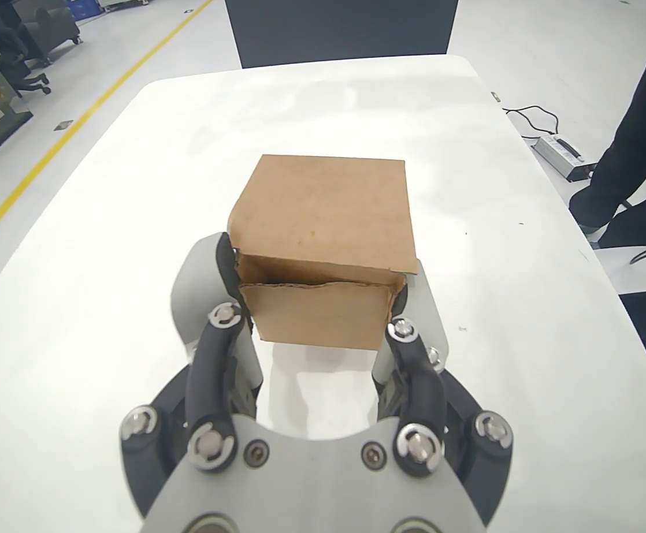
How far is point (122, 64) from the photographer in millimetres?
2504

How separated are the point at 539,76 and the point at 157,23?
4.395 meters

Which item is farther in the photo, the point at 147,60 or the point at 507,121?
the point at 147,60

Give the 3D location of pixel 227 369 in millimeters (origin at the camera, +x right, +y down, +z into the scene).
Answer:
(-27, 29, 77)

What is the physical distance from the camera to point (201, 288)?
0.092m

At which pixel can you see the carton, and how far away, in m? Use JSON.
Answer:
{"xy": [324, 219], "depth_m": 0.119}

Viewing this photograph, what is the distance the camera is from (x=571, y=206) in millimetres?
1004

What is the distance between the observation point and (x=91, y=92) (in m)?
2.178

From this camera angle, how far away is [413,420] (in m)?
0.066

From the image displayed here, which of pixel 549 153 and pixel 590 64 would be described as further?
pixel 590 64

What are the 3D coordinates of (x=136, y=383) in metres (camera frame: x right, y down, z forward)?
(-0.141, 0.088, 0.200)

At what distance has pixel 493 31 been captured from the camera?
2361 millimetres

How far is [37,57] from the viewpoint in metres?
2.607

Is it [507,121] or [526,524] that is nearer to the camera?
[526,524]

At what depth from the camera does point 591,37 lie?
7.441 ft

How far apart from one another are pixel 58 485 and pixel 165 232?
0.222 m

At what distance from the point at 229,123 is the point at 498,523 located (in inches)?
19.35

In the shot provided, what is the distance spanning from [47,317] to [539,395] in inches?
15.92
